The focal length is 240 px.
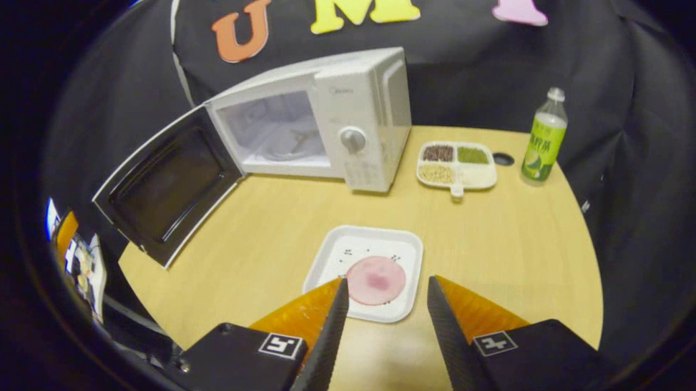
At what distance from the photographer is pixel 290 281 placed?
320mm

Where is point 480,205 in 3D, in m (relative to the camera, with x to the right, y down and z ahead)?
(0.226, 0.021, 0.345)

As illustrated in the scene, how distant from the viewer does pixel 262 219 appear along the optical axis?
0.446 m

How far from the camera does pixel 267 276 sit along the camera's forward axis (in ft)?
1.100

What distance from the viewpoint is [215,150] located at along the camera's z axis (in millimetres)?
485

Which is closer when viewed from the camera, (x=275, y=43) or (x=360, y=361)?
(x=360, y=361)

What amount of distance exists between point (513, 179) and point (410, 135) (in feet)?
1.009

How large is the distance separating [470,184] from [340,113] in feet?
0.889

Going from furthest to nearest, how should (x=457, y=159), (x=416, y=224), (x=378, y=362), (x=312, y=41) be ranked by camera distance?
(x=312, y=41) > (x=457, y=159) > (x=416, y=224) > (x=378, y=362)

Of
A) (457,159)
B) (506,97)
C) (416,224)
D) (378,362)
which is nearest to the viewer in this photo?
(378,362)

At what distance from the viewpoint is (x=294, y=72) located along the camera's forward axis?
33.9 cm

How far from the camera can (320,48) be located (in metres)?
0.597

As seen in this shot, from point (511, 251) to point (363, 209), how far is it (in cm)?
26.1

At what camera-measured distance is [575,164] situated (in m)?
0.534

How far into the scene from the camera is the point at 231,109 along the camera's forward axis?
467 mm

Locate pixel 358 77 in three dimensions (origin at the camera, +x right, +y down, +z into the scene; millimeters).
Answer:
(8, -170, 255)

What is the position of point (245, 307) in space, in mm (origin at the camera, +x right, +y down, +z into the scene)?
(-168, 198, 294)

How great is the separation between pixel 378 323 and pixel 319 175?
0.346m

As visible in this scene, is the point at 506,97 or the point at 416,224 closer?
the point at 416,224

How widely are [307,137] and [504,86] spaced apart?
0.603 meters

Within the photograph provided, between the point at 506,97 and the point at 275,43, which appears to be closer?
the point at 506,97

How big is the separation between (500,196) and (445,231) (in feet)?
0.463

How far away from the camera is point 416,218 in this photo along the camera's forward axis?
36.2 centimetres
